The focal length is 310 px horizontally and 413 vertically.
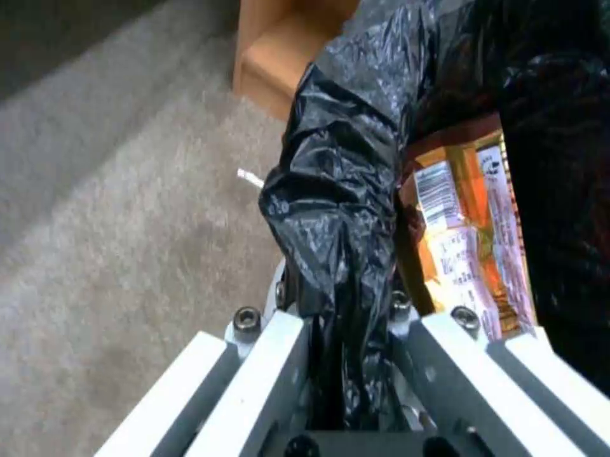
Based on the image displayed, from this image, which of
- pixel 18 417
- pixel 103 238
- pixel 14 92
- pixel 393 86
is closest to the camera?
pixel 393 86

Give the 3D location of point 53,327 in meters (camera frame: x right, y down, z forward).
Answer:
(-0.272, 0.083, 0.334)

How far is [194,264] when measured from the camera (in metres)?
0.41

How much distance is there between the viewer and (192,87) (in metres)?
0.56

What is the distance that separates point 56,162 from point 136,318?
214mm

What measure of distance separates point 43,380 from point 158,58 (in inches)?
17.36

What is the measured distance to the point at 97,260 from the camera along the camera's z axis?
1.245 feet

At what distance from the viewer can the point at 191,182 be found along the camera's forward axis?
0.47 metres

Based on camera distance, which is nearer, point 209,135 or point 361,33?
point 361,33

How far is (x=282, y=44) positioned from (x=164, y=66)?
0.722 ft

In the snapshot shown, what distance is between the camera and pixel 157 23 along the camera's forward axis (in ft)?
2.04

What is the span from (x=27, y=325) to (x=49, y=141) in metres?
0.21

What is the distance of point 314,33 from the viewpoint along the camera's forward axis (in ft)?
2.09

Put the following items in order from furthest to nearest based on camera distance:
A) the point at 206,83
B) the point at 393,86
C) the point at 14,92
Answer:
the point at 206,83 → the point at 14,92 → the point at 393,86

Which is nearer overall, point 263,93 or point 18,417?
point 18,417

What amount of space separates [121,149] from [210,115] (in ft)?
0.49

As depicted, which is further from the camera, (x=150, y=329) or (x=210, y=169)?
(x=210, y=169)

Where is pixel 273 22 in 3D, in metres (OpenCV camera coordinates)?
(-0.057, -0.290, 0.587)

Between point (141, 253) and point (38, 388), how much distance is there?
5.66 inches

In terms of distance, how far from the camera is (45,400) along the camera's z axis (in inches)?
11.98

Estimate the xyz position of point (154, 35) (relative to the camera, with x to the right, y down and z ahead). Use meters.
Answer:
(-0.292, -0.280, 0.602)

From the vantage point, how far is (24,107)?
44.7cm

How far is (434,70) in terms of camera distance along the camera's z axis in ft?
0.51
